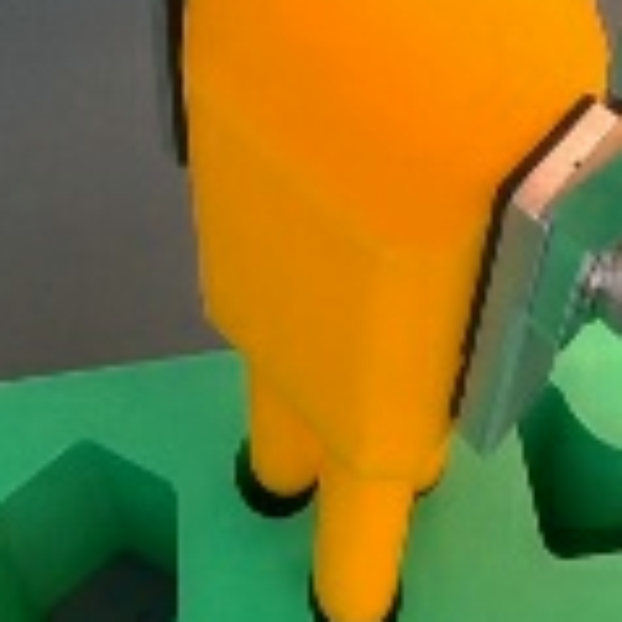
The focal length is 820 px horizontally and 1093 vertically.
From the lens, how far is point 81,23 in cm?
36.5

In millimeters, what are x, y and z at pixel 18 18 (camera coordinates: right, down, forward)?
(-130, -97, 368)

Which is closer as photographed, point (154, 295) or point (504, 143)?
point (504, 143)

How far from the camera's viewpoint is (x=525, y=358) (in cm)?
11.9

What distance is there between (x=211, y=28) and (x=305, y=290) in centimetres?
3.4

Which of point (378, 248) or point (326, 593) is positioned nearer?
point (378, 248)

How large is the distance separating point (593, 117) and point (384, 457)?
51mm

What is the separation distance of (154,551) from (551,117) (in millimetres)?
155

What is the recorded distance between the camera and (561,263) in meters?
0.11

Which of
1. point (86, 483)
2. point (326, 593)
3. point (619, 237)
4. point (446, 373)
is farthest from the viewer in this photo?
point (86, 483)

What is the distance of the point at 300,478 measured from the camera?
187mm

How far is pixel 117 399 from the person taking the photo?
0.21m

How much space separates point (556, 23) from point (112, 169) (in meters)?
0.22

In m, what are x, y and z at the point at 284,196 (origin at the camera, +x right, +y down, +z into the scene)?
(-0.004, -0.012, 0.122)

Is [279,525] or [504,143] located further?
[279,525]

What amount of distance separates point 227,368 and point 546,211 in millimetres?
127

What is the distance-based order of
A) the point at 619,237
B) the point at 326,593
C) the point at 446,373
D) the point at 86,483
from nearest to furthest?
the point at 619,237 → the point at 446,373 → the point at 326,593 → the point at 86,483

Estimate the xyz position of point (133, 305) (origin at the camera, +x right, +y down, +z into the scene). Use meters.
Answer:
(-0.063, -0.001, 0.291)

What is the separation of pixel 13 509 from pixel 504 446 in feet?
0.41

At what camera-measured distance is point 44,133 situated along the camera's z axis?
334mm

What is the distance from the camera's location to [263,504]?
21.1cm

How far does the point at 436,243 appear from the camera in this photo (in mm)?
109

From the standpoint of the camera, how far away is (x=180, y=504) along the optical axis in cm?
20.0
